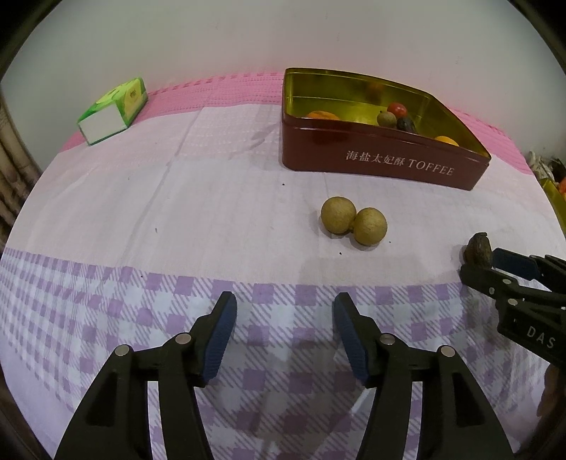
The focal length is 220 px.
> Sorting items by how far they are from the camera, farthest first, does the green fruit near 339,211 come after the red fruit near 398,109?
yes
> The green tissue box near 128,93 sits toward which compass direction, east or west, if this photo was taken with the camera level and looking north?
west
